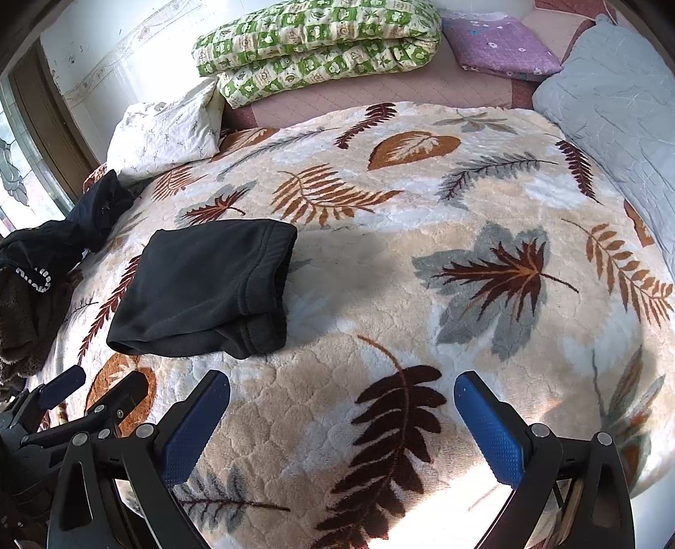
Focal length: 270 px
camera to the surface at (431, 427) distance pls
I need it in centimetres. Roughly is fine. Depth: 15 centimetres.
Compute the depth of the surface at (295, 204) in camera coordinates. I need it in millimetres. 340 millimetres or so.
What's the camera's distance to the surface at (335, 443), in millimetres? 153 millimetres from the camera.
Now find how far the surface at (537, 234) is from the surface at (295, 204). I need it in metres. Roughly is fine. Best guess: 0.29 metres.
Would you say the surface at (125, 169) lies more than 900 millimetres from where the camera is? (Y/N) N
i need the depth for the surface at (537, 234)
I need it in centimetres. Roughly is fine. Maybe 23 centimetres.
